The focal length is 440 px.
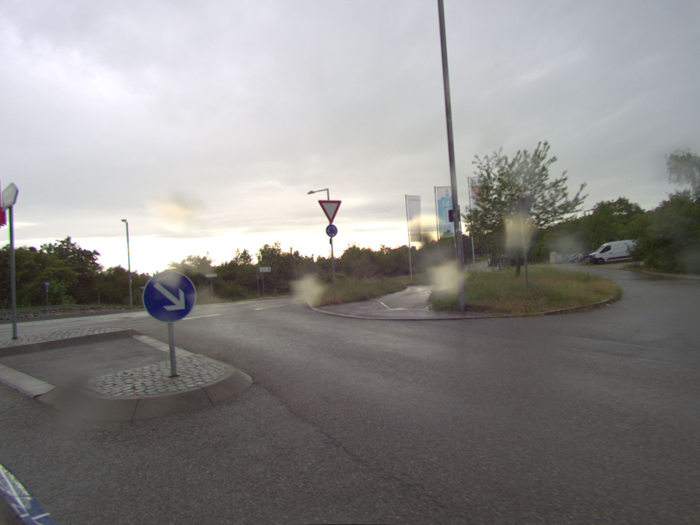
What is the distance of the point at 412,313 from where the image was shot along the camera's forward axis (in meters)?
10.6

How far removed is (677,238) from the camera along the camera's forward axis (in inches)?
1231

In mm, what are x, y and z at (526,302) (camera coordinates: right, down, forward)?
(4212, 923, 10417)

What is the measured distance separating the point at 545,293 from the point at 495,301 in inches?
59.1

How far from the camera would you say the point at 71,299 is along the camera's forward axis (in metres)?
44.5

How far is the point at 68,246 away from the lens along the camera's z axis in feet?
165

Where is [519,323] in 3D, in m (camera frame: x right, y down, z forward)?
(3.40, 1.20, 8.75)

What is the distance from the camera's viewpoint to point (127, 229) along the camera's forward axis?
4263 cm

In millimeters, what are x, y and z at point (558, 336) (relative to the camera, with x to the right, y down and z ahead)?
(3625, 1254, 7572)

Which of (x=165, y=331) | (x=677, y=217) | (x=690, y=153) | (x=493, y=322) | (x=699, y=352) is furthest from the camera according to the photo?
(x=690, y=153)

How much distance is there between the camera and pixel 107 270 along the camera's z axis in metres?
53.5

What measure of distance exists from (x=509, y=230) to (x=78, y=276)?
48.0m

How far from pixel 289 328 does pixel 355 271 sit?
6861 cm

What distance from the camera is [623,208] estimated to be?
74.8m

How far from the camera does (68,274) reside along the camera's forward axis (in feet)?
151

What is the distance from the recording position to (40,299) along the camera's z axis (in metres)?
43.4

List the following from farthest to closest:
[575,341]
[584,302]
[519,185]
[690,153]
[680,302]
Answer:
[690,153]
[519,185]
[680,302]
[584,302]
[575,341]

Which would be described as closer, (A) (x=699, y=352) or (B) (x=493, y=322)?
(A) (x=699, y=352)

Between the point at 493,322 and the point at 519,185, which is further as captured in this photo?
the point at 519,185

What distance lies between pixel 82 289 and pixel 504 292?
2073 inches

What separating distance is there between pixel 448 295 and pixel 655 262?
30157 millimetres

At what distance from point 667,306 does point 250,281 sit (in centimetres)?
4921

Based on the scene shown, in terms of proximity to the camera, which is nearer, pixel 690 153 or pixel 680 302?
pixel 680 302
